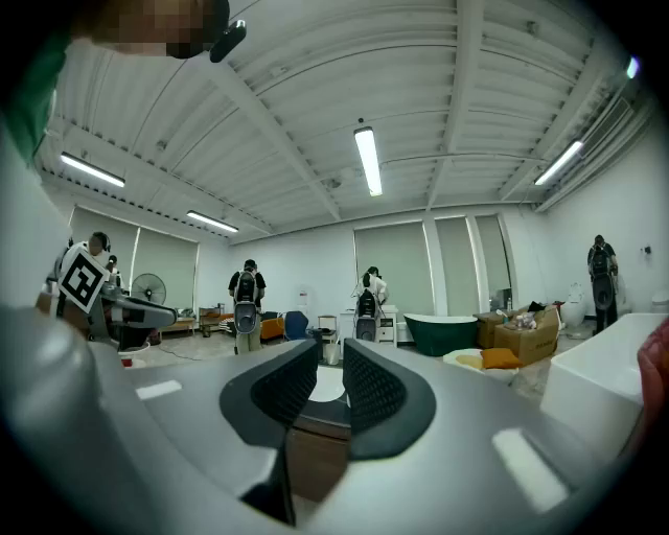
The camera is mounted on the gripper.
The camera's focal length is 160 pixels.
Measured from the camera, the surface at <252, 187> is 229.6 centimeters away.
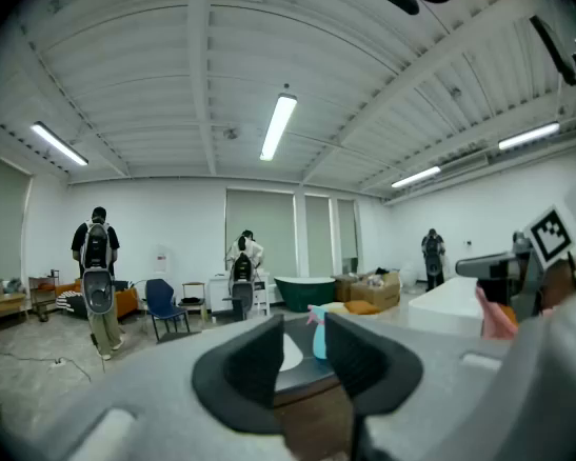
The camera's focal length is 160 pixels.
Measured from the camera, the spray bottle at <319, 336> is 48.8 centimeters away.
